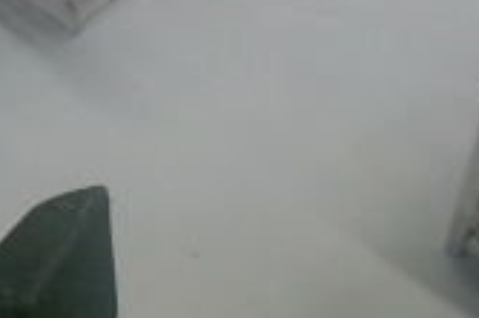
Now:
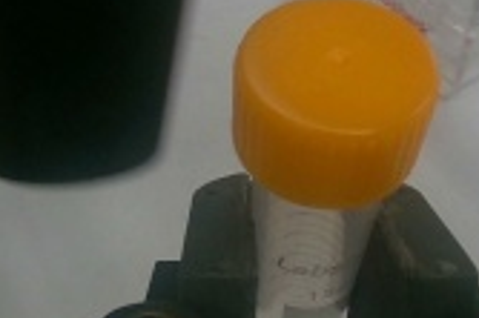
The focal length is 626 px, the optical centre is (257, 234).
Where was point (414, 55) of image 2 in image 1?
moved
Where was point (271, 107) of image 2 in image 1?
moved
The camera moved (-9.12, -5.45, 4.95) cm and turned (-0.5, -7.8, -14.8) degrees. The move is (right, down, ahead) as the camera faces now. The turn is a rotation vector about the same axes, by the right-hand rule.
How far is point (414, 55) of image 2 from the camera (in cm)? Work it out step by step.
Same point in image 1: it moved, so can't triangulate
Depth ≈ 5.7 cm
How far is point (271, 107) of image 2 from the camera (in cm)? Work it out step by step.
Same point in image 1: it moved, so can't triangulate
Depth ≈ 5.4 cm
